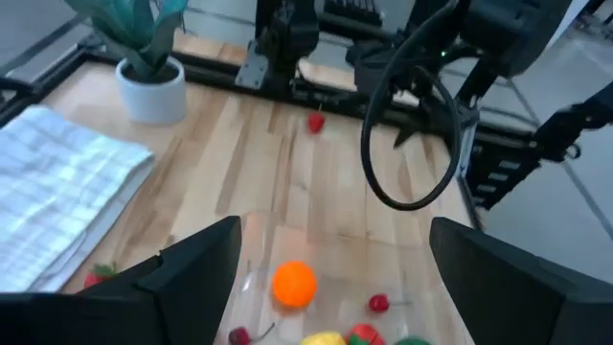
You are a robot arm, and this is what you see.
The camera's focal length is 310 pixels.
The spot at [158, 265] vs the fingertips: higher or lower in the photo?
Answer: lower
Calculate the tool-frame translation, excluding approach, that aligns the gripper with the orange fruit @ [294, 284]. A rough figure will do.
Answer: left 27 mm, then down 175 mm
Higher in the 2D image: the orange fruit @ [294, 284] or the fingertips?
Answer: the fingertips
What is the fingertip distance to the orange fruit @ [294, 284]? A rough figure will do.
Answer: 260 mm
